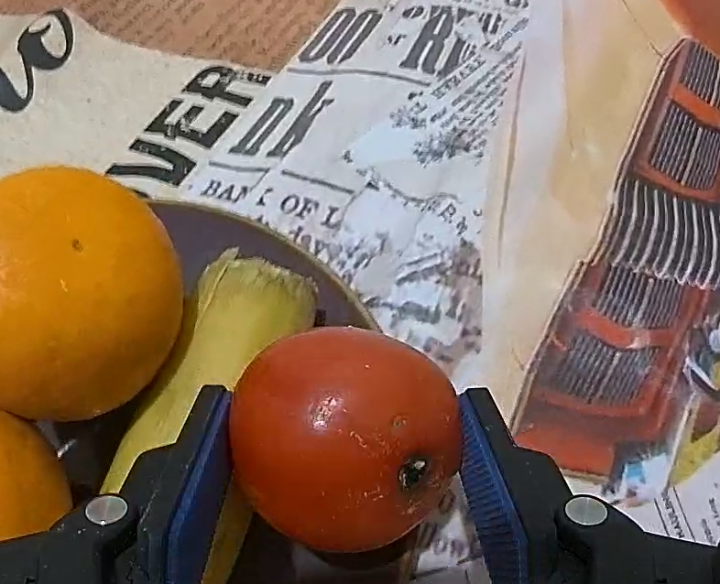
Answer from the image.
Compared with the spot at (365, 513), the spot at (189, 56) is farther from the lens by 185 mm.
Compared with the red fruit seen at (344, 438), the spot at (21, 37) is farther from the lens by 177 mm.
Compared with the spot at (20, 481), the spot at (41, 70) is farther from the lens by 169 mm.
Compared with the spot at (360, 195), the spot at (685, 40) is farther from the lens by 35 mm.
